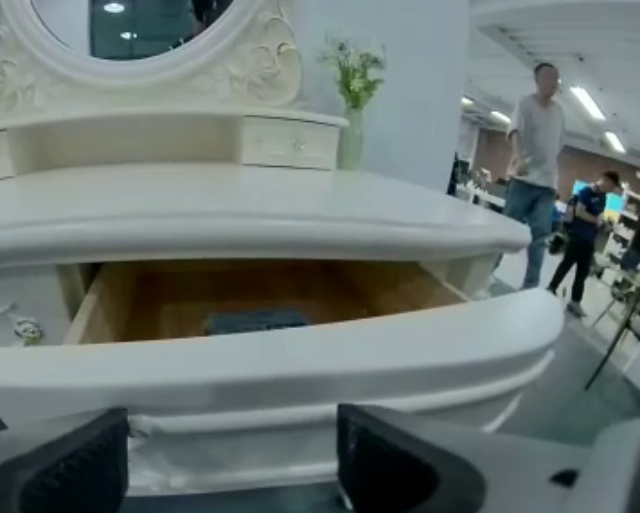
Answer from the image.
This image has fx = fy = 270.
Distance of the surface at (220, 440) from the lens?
about 81 millimetres
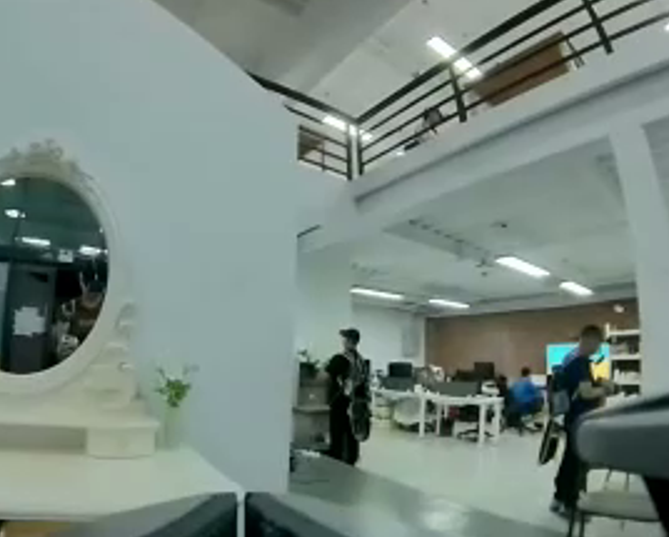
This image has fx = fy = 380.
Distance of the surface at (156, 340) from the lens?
about 997 millimetres
